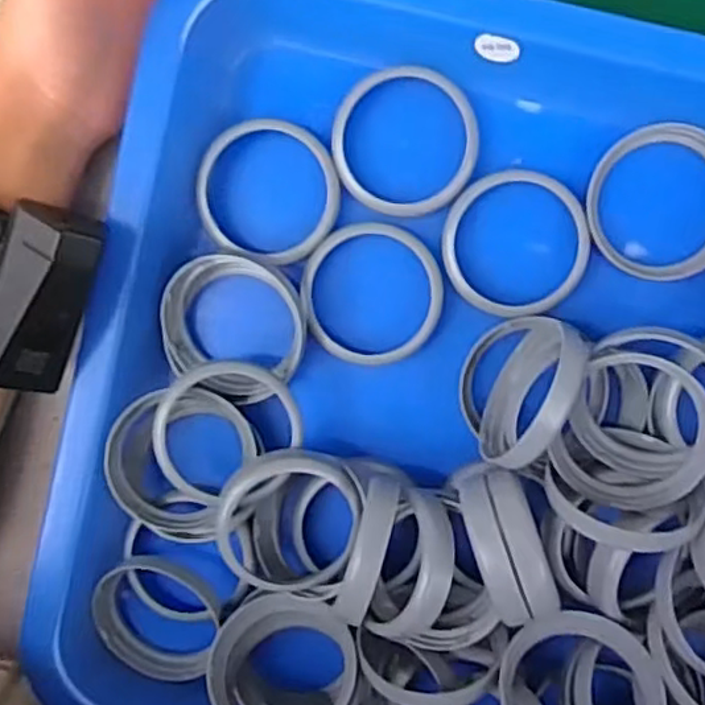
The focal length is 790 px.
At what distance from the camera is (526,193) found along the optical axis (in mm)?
319

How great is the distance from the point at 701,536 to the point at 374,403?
0.138m

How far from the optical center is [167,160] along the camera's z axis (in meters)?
0.314

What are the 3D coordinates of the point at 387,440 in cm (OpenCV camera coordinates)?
(1.5, 3.8, 34.0)

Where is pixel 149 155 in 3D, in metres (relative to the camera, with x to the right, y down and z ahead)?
(-0.077, -0.075, 0.305)

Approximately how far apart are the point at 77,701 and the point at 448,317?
221mm

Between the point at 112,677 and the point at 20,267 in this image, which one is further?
the point at 112,677

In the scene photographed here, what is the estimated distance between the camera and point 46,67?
0.291 m

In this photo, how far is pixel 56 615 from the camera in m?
0.322

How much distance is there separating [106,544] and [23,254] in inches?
5.07

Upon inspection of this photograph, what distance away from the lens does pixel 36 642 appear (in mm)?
322

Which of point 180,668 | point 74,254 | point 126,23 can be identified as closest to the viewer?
point 74,254

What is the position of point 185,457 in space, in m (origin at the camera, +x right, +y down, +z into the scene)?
(-0.073, 0.046, 0.349)

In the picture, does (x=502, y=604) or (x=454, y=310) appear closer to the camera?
(x=502, y=604)

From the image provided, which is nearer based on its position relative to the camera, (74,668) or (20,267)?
(20,267)

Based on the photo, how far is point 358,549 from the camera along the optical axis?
0.285 m

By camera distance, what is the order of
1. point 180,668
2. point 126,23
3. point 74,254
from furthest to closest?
point 180,668 → point 126,23 → point 74,254

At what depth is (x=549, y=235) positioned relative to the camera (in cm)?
32.3

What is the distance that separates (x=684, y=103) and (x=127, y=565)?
29.9 cm

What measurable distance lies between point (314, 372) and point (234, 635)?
0.371ft

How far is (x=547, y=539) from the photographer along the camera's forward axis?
30.9 centimetres

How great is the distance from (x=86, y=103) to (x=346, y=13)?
109mm

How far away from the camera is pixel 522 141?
1.067ft
